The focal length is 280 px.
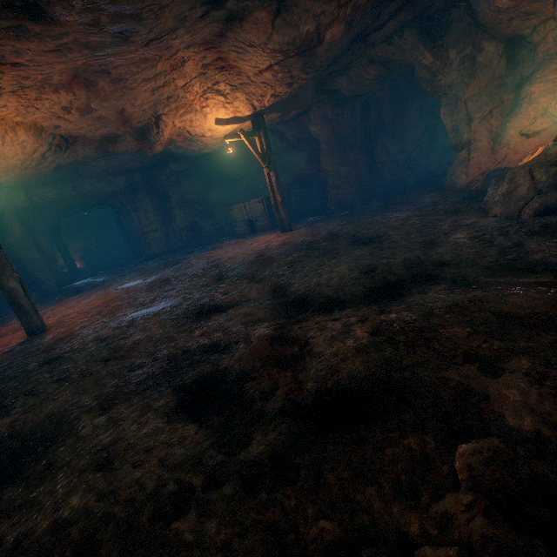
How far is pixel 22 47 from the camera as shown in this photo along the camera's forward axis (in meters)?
4.58

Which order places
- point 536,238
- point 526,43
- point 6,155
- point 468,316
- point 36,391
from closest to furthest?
point 468,316, point 36,391, point 536,238, point 526,43, point 6,155

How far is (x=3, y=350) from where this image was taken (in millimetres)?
5980

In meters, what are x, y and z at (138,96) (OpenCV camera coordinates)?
(-4.09, -5.33, 8.15)

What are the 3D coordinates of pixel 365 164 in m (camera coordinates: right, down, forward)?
(4.51, -5.91, 14.50)

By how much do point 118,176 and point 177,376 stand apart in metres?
16.7

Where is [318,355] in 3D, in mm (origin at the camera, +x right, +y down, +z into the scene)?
(338, 644, 2328)

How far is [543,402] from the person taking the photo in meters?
1.41

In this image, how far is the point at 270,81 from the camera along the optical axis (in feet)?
27.6

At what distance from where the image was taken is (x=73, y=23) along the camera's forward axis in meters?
4.26

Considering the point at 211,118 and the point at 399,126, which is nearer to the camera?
the point at 211,118

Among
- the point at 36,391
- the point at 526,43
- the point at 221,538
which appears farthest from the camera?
the point at 526,43

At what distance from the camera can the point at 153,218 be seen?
55.2ft

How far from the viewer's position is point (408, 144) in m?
16.4

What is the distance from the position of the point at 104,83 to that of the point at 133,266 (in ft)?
34.2

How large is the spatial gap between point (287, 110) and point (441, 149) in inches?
456

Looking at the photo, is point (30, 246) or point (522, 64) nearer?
point (522, 64)

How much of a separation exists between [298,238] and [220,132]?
5.80 metres

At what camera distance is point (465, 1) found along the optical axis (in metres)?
7.42

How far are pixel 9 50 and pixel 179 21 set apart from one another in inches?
114

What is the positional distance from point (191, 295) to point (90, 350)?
2.19 meters

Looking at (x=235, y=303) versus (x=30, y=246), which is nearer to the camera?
(x=235, y=303)

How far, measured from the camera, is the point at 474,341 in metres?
1.97
